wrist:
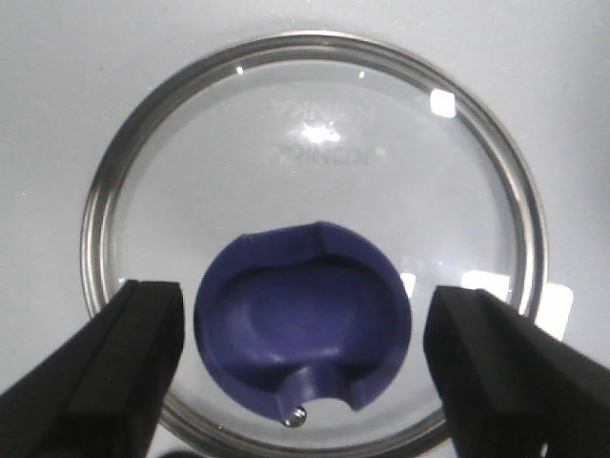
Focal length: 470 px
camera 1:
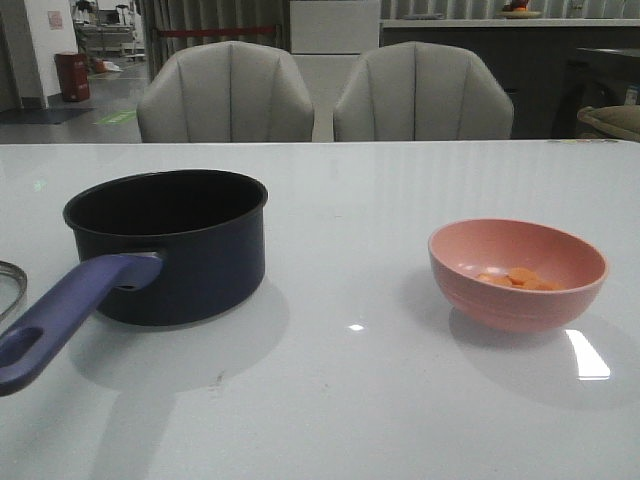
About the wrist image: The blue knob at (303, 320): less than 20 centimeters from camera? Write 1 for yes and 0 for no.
1

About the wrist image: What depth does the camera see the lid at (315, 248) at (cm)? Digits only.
13.4

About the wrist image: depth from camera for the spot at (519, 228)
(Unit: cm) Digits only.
18.2

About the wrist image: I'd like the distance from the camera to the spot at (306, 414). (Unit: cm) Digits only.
19.7

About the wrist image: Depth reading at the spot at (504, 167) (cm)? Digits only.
17.8

